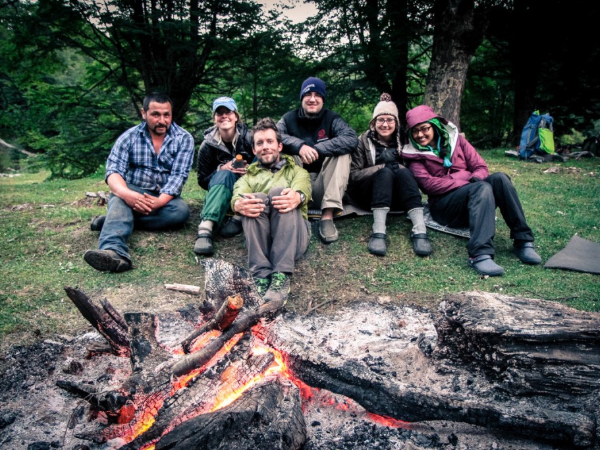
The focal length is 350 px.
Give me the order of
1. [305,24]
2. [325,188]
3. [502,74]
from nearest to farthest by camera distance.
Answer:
[325,188]
[305,24]
[502,74]

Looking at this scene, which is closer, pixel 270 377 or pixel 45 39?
pixel 270 377

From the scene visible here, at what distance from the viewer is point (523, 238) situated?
13.3 feet

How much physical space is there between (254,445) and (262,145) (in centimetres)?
302

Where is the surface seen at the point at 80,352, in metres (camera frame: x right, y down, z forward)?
(-1.55, 0.90, 2.52)

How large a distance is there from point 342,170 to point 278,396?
3.08 m

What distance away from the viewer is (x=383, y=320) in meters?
3.05

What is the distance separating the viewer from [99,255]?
3.61m

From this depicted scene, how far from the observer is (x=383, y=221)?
4434 millimetres

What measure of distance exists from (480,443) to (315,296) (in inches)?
77.4

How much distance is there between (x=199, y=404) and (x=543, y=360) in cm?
185

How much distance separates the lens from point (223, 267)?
2.60 meters

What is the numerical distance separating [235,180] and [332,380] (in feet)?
10.2

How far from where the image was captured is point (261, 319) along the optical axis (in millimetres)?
2319

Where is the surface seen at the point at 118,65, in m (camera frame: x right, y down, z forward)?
(-5.07, -4.47, 9.99)

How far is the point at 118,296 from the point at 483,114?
2163 cm

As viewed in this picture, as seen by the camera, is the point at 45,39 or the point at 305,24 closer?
the point at 45,39

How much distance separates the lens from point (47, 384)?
7.27ft

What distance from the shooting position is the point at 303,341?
2.25 meters

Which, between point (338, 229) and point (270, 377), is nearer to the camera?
point (270, 377)

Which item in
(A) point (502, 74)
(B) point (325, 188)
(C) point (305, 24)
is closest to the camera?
(B) point (325, 188)

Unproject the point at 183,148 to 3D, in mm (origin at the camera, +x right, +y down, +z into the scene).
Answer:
(-1533, -1006, 4685)

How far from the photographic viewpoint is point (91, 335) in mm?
2724
